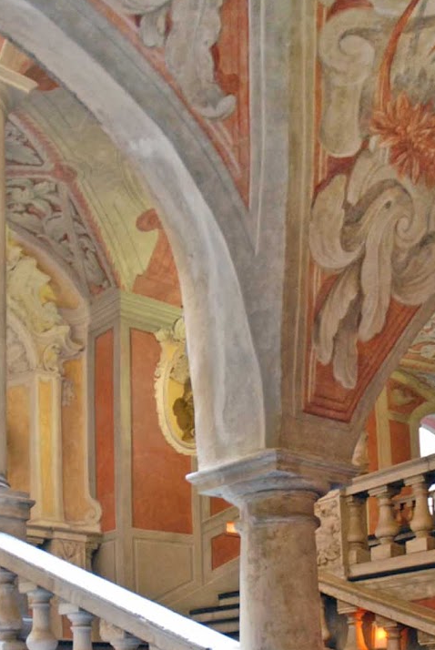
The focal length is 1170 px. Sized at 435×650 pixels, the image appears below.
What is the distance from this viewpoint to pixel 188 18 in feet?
12.8

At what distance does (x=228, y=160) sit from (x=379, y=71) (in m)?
0.64

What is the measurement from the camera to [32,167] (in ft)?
32.9

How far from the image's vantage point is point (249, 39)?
13.2 ft

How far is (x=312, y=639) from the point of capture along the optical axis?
13.6 feet

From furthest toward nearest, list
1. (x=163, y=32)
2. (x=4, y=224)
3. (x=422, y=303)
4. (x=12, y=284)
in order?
(x=12, y=284) → (x=4, y=224) → (x=422, y=303) → (x=163, y=32)

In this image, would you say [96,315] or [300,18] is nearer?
[300,18]

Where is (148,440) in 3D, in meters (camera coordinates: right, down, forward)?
(-0.63, 1.05, 10.65)

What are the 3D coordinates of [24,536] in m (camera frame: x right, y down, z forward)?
(-1.04, 1.14, 6.25)

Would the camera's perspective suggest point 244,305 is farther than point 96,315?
No

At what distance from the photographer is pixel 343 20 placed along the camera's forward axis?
412cm

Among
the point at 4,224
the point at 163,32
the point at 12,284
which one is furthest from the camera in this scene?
the point at 12,284

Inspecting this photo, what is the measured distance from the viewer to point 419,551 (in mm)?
7799

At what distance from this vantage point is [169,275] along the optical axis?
1098cm

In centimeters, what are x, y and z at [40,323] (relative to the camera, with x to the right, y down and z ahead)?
(-160, -1, 1058)

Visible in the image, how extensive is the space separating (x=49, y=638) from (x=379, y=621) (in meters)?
2.11

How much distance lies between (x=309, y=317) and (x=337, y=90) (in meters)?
0.82

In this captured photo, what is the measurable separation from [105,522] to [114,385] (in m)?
1.23

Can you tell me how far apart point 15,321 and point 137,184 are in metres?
1.64

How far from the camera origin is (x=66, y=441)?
35.0ft

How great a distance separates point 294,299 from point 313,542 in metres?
0.89

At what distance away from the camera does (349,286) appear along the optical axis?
177 inches
